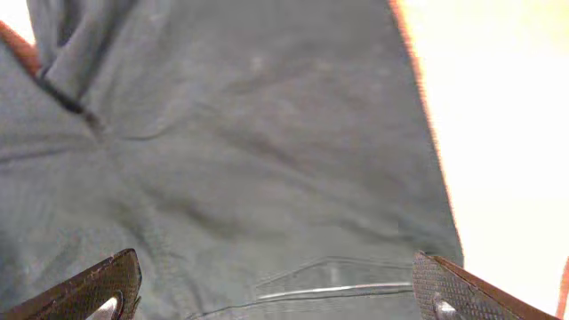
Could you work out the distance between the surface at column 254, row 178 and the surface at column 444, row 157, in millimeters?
They're about 144 millimeters apart.
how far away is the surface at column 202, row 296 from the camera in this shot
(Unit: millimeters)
I'd estimate 263 millimeters.
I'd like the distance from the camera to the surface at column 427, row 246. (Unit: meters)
0.217 meters from the camera.
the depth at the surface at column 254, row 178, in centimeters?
The camera is 23.8 centimeters from the surface at column 254, row 178.
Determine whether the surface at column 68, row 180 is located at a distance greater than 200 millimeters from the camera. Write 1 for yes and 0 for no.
1
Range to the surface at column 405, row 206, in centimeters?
The depth is 21.6 centimeters.
